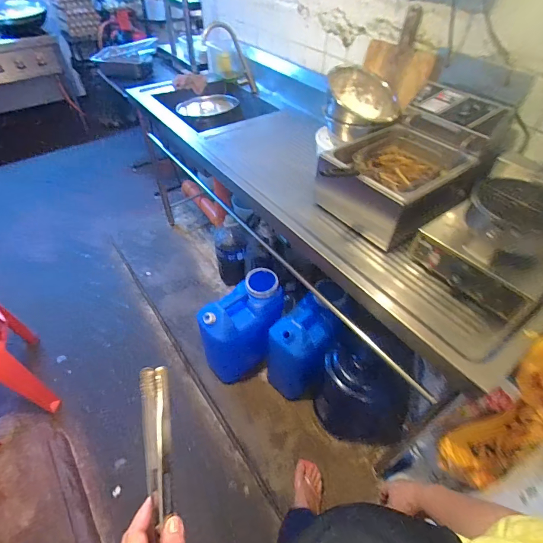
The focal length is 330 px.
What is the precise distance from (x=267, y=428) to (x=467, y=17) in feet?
4.607

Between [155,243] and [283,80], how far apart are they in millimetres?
1091

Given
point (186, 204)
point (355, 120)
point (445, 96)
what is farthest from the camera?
point (186, 204)

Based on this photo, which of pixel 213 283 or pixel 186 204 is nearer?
pixel 213 283

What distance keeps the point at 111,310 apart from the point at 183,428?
0.700 meters

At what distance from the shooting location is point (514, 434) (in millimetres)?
793

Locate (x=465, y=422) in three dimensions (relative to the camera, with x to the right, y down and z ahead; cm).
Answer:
(50.2, 39.2, 85.8)

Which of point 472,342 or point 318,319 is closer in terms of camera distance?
point 472,342

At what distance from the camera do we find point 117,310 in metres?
1.656

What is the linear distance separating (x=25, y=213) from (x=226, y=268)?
1516 millimetres

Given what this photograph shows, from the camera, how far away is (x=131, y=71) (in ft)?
6.415

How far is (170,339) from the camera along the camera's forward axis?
1520 millimetres

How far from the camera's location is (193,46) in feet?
6.105

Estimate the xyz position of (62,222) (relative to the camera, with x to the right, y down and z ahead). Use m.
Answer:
(-1.354, -0.317, 2.140)

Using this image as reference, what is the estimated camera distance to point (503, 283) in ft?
2.064

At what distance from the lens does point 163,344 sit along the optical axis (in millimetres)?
1534

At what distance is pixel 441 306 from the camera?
28.54 inches

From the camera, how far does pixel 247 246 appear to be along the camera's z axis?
1.475 m

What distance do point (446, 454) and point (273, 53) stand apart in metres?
1.622

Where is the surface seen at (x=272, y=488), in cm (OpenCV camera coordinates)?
(0.3, 74.1, 113.0)

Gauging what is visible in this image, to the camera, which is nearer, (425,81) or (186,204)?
(425,81)

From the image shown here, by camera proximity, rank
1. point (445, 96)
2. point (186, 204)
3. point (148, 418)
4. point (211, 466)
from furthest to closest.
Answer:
1. point (186, 204)
2. point (211, 466)
3. point (445, 96)
4. point (148, 418)

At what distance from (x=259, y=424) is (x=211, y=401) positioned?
0.761 ft
